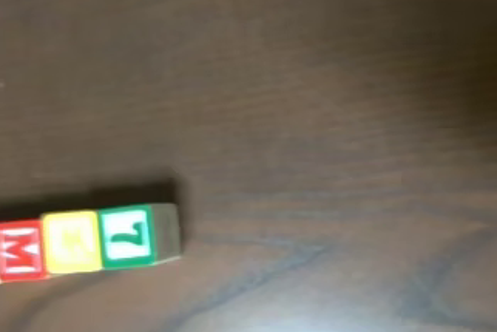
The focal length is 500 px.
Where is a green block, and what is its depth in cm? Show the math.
Pixel: (139, 229)
Edges: (101, 239), (178, 232)
Size in pixels = √((178 - 101)² + (239 - 232)²) = 77 px
Physical size ≈ 3.8 cm
Depth = focal length × physical size / size in pixels = 500 × 3.8 / 77 = 24.7 cm
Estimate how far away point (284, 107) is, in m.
0.26
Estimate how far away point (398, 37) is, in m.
0.25
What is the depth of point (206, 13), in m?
0.27
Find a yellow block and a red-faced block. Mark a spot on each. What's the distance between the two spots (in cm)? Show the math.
Yellow block: at (71, 230), depth ≈ 25.0 cm
Red-faced block: at (19, 233), depth ≈ 25.6 cm
Difference in the image plane ≈ 3.0 cm
Depth difference = 25.6 - 25.0 = 0.6 cm
Total distance = √(difference in the image plane² + depth difference²) = √(3.0² + 0.6²) = 3.1 cm
